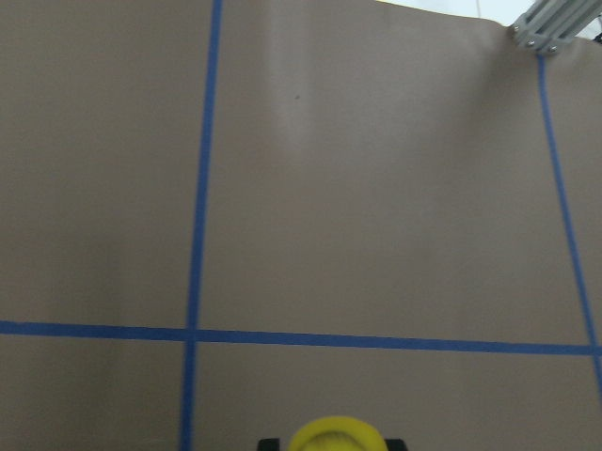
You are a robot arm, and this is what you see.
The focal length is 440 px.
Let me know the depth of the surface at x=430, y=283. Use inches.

17.0 inches, roughly.

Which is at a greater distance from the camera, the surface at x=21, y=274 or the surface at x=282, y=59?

the surface at x=282, y=59

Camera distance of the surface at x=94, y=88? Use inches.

16.3 inches, roughly.

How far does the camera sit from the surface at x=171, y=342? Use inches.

Close to 14.4 inches.

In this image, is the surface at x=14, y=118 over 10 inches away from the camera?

Yes.

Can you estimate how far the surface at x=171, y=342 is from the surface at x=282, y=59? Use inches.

About 12.1 inches, straight-line.

